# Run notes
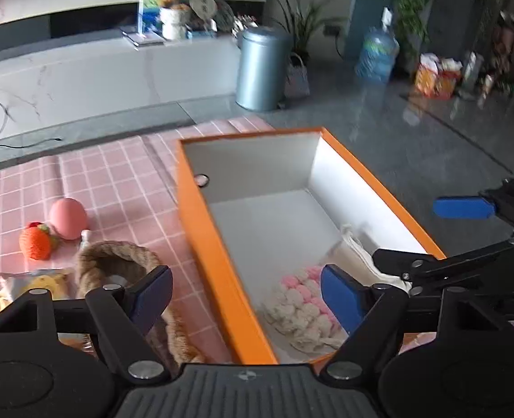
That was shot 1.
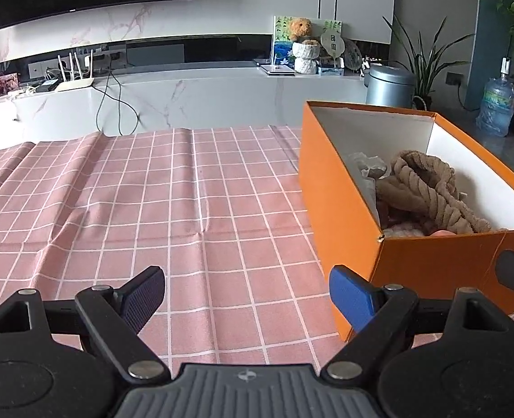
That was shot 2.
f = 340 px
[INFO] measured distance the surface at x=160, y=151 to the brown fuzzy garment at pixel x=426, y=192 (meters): 0.43
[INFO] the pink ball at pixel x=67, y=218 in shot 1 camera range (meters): 0.37
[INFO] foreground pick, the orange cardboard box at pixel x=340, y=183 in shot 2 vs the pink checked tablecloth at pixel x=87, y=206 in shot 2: orange cardboard box
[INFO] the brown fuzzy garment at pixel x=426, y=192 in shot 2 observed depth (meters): 0.32
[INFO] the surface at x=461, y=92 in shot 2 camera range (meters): 2.04
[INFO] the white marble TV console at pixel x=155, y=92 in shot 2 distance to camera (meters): 1.47
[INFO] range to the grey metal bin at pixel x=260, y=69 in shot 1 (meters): 1.49
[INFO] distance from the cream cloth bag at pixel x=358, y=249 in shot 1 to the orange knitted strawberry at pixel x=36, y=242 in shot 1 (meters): 0.39
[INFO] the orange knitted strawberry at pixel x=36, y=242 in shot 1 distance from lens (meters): 0.34
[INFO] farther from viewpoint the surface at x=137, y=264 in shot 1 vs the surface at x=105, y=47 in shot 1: surface at x=105, y=47 in shot 1
